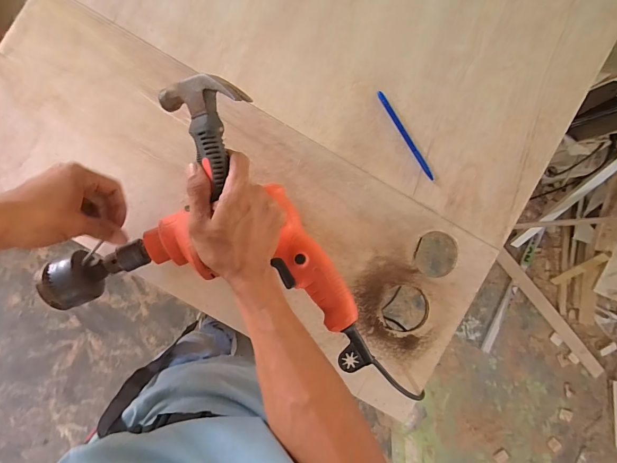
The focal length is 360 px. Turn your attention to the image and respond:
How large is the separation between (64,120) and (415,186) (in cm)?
46.7

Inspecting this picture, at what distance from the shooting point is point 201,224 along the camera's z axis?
0.350 meters

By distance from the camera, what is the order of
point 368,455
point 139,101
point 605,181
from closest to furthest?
point 368,455, point 139,101, point 605,181

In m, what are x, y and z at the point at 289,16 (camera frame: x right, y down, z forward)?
(-0.025, -0.287, 0.485)

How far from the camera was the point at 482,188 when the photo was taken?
499mm

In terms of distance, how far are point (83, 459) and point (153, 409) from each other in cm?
7.3

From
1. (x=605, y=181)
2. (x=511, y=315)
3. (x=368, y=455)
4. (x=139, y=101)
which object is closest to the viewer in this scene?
(x=368, y=455)

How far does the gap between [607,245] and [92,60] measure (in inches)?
55.45

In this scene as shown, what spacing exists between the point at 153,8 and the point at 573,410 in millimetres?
1746

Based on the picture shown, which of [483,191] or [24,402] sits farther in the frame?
[24,402]

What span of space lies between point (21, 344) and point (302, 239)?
129.9cm

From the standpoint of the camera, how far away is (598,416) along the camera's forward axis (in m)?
1.341

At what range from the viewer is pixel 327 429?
30.5 centimetres

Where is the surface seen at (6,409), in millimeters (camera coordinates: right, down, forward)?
(-1013, 596, 1221)

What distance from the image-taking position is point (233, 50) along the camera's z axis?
1.582ft

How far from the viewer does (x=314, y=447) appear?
11.95 inches

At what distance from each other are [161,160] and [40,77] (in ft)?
0.600

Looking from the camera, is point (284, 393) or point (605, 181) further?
point (605, 181)

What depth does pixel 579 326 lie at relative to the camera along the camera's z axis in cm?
134.3

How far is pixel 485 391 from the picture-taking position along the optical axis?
1.321 meters

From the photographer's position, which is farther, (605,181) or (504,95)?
(605,181)

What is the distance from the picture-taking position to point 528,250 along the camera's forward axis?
133.4cm

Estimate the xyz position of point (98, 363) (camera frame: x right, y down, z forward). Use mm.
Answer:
(-714, 448, 1235)
